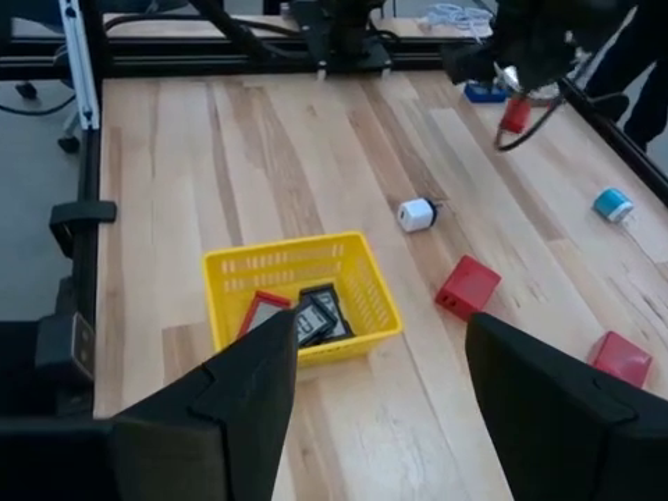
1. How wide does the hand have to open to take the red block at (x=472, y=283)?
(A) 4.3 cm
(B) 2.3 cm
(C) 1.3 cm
A
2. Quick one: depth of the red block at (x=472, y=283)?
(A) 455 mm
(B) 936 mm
A
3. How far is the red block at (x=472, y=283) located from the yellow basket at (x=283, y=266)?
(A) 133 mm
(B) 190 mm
B
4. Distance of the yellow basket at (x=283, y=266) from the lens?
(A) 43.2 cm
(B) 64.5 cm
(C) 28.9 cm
A
